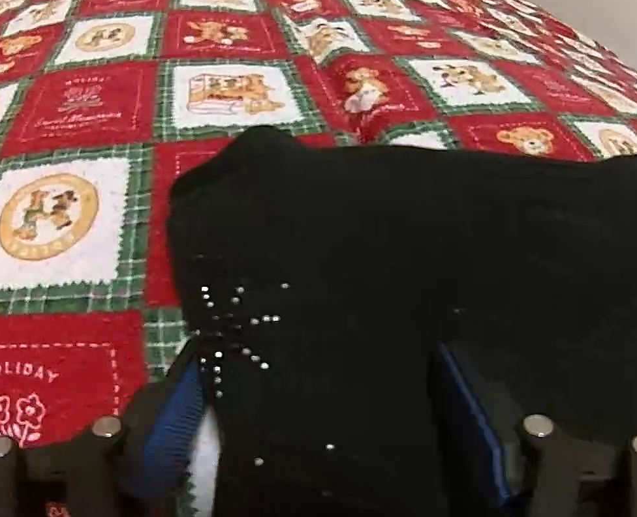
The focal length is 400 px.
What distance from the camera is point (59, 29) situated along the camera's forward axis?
0.255m

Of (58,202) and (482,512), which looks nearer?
(482,512)

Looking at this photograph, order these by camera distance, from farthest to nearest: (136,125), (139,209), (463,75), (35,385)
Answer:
(463,75), (136,125), (139,209), (35,385)

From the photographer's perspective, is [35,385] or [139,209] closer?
[35,385]

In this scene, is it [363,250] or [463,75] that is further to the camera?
[463,75]

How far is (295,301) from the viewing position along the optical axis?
0.122m

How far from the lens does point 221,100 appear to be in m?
0.218

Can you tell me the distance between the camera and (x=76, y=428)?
101 millimetres

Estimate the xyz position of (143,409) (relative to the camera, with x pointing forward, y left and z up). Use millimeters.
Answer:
(79, 39, -34)

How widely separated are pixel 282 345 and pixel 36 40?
0.339 meters

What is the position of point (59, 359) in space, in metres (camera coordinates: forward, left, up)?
(0.112, 0.088, -0.035)

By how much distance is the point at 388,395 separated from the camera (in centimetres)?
10.7

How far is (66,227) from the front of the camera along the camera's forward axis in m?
0.144

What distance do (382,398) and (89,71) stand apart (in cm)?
26.7

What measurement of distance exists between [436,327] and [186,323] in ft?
0.256

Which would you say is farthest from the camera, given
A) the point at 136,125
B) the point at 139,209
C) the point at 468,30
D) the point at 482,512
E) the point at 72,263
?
the point at 468,30

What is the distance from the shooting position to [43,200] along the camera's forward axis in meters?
0.150

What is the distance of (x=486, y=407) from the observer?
78 mm

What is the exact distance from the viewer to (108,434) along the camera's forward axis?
0.069 meters

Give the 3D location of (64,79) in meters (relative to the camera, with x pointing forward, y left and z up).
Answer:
(0.211, 0.172, 0.119)

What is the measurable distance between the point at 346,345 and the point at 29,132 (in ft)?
0.678

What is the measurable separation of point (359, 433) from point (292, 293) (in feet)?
0.156

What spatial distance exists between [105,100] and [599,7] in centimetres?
195.9
